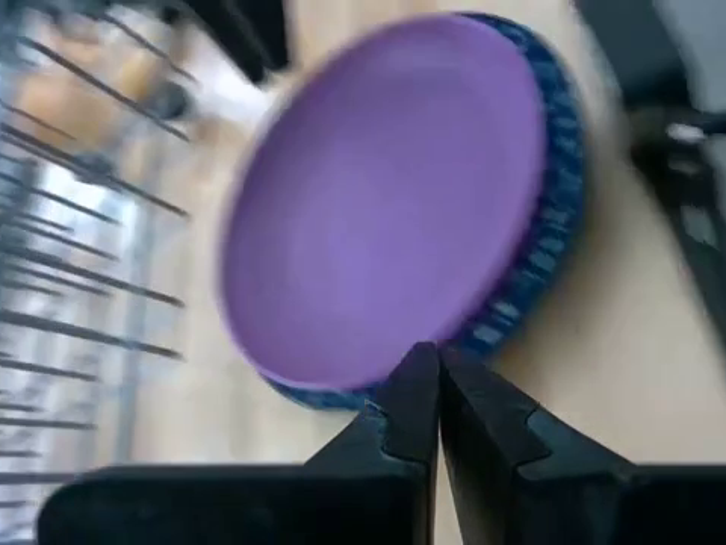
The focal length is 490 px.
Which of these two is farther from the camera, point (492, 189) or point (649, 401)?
point (492, 189)

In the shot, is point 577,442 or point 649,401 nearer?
point 577,442

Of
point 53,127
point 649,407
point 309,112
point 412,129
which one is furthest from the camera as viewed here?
point 53,127

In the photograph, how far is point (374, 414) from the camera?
70 millimetres

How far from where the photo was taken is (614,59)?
0.547 feet

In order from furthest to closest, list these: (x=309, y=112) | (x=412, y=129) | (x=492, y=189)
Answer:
(x=309, y=112) → (x=412, y=129) → (x=492, y=189)

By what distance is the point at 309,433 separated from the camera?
0.883 ft

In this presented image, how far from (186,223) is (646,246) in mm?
361

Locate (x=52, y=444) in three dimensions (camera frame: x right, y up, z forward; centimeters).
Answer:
(-27.6, -15.3, 44.9)

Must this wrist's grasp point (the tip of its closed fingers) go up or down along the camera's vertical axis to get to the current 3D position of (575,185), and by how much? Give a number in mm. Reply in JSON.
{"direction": "up", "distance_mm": 54}

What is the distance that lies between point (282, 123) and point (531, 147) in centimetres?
17.4

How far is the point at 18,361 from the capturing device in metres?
0.562

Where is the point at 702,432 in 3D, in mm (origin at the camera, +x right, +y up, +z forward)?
(117, -55, 160)

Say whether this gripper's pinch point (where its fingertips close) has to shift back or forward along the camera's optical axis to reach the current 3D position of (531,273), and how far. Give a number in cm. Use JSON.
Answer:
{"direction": "forward", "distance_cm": 7.0}

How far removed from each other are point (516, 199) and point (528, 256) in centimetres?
2.4

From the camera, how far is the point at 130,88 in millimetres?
564

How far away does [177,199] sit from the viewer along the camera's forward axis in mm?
457

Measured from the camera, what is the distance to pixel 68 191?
2.101 feet

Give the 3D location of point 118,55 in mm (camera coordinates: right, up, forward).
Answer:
(-276, 246, 571)

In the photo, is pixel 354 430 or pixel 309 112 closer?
pixel 354 430

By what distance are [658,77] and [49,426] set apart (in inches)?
20.85

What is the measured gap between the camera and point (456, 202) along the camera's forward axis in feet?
0.752

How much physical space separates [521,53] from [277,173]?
0.533 feet

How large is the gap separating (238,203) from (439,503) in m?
0.205

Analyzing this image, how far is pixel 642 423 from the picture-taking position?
0.173m

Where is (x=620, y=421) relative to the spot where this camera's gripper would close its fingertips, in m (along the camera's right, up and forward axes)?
(0.080, -0.036, 0.069)

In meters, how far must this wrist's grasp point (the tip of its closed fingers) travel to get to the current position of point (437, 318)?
0.097
